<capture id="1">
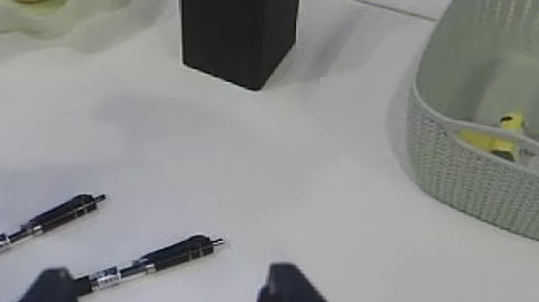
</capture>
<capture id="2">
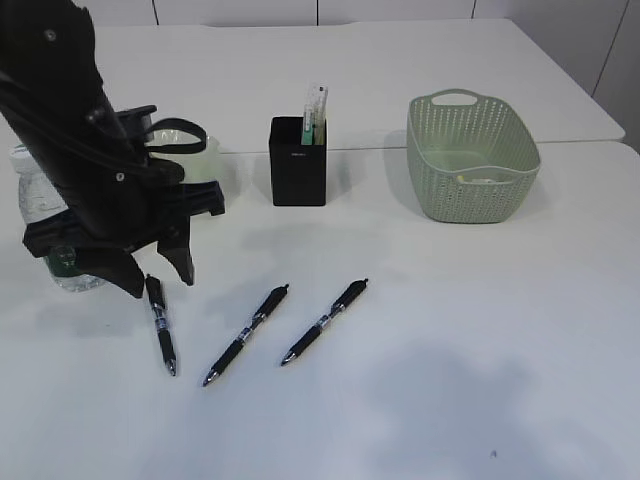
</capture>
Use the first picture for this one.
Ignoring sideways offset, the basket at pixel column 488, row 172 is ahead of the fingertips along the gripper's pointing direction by 33.3 centimetres.
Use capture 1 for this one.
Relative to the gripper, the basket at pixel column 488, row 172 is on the right.
